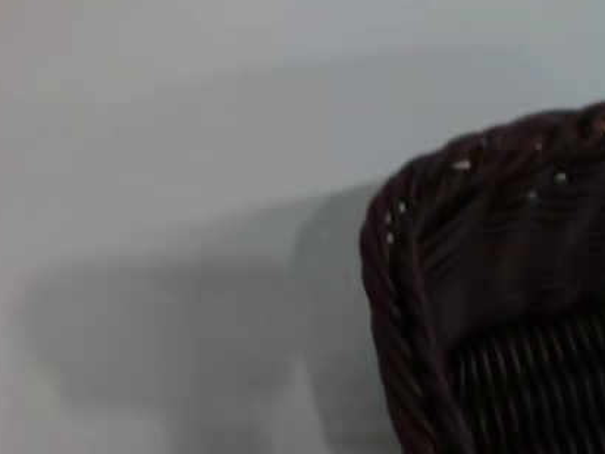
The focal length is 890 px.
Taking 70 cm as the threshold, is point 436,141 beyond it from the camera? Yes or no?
no

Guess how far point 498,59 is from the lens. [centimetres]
44.2

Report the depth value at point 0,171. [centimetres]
38.9

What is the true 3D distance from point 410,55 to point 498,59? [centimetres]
4.4

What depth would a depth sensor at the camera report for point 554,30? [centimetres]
45.4

